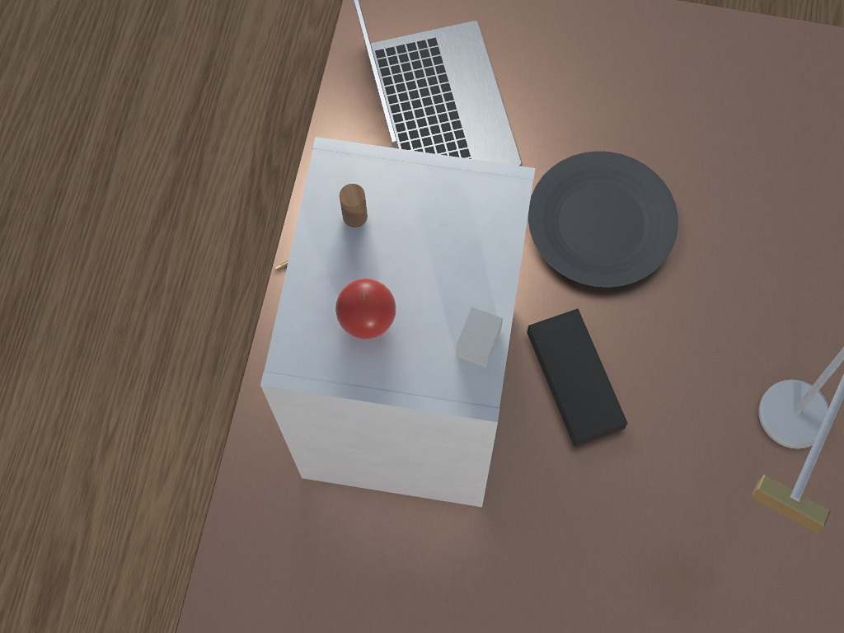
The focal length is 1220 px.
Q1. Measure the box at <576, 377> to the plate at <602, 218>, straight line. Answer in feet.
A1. 1.0

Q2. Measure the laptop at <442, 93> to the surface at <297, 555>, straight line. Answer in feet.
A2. 2.7

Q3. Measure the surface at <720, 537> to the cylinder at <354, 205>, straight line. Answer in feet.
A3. 2.7

